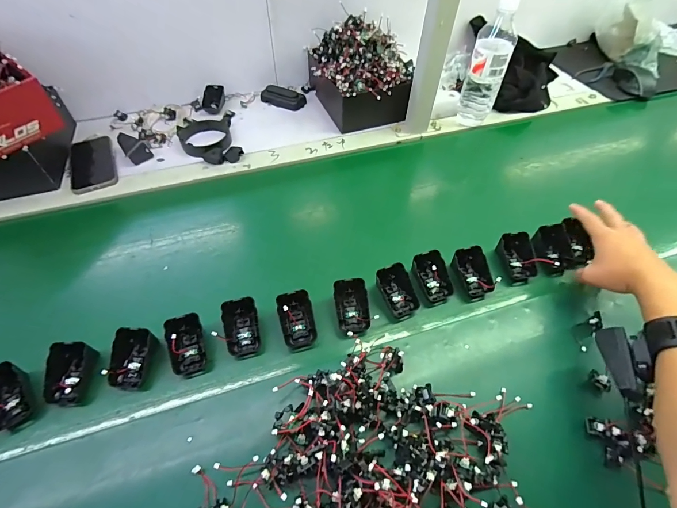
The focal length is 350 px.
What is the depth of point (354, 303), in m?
0.45
